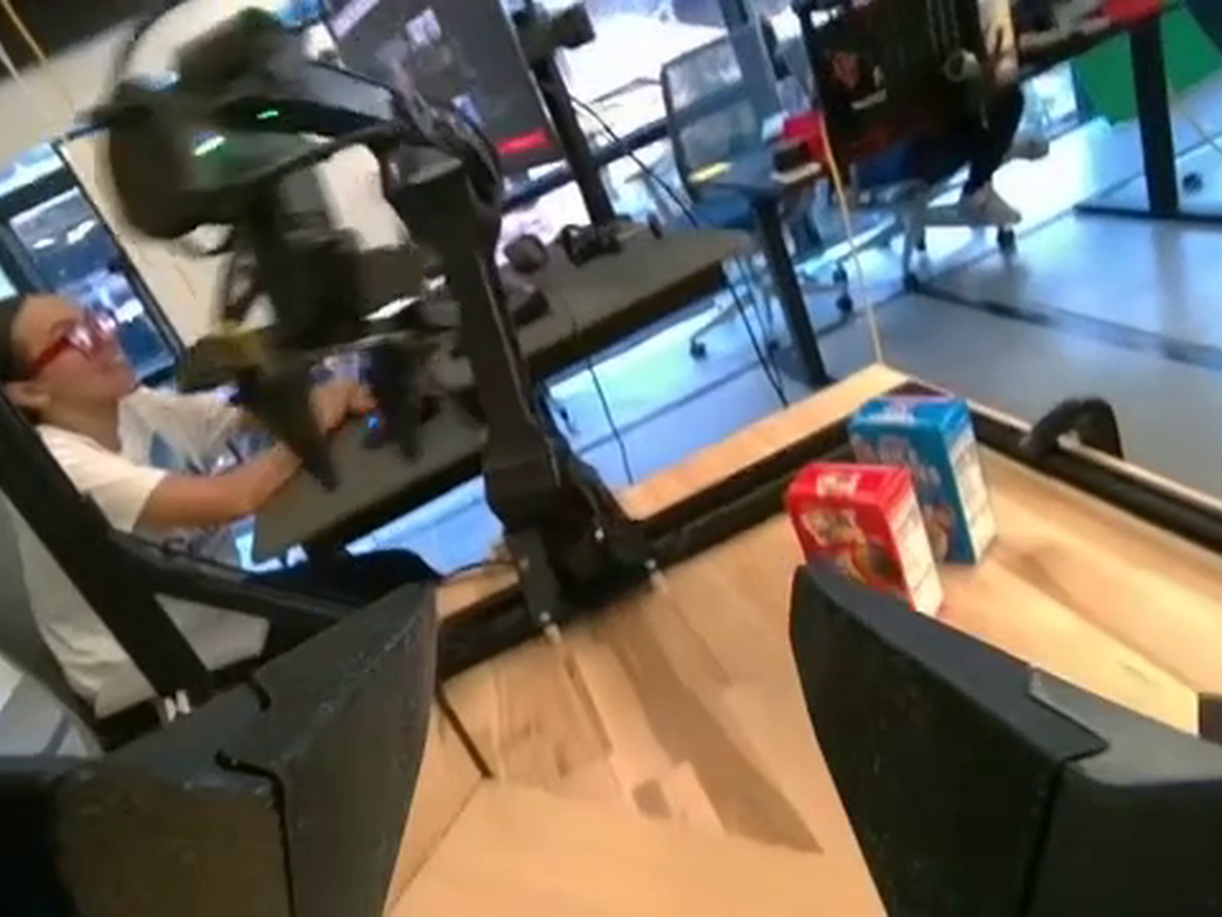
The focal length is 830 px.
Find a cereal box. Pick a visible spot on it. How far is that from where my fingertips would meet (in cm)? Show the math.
Where the fingertips would meet: pixel (618, 599), depth ≈ 10.9 cm
Cereal box: pixel (854, 505), depth ≈ 53.6 cm
Ahead = object depth - fingertip depth = 53.6 - 10.9 = 42.7 cm
Right of the fingertips ≈ 19.5 cm
Down from the fingertips ≈ 1.2 cm
Distance = √(ahead² + right² + down²) = √(42.7² + 19.5² + 1.2²) = 47.0 cm
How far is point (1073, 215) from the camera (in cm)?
337.8
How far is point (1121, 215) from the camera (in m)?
3.180
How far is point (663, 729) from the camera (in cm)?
59.8
